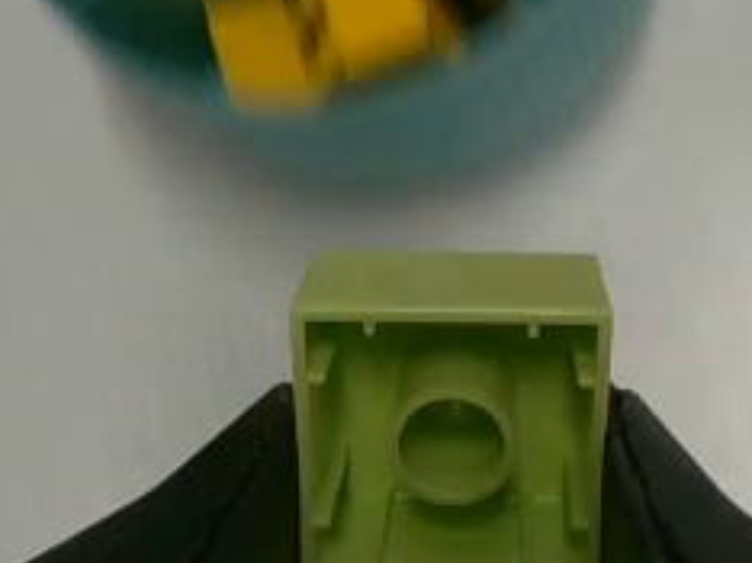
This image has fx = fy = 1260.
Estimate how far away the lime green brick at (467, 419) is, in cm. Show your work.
Physical size: about 3.1 cm
Edge pixels: (297, 419), (605, 419)
Size in pixels = 605 - 297 = 308 px
Distance = focal length * physical size / size in pixels = 1260 * 3.1 / 308 = 12.7 cm
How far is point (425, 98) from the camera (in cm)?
27.0
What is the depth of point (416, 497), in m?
0.129
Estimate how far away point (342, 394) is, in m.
0.130
